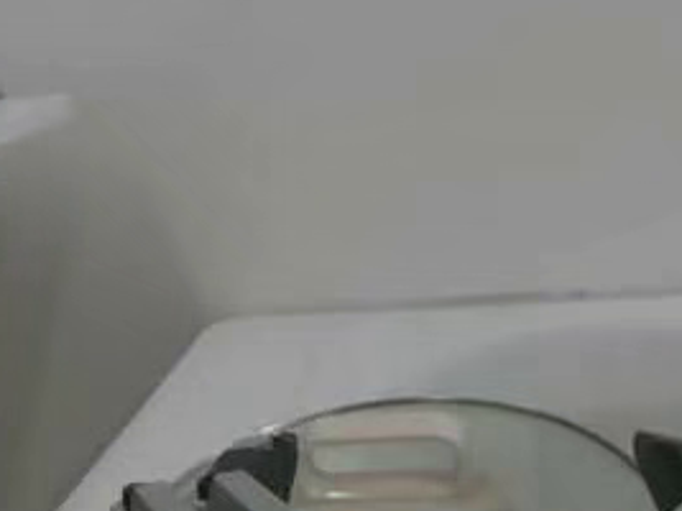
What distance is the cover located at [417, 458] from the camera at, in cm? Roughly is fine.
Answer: It's roughly 41 cm from the lens.
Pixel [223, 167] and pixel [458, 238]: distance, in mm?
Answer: The distance is about 207 mm.
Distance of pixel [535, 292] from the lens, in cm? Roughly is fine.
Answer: Pixel [535, 292] sits about 71 cm away.
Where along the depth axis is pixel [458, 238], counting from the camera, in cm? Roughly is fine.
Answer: Looks like 71 cm.
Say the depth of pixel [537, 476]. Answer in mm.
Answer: Its depth is about 457 mm.
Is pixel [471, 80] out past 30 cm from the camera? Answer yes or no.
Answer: yes
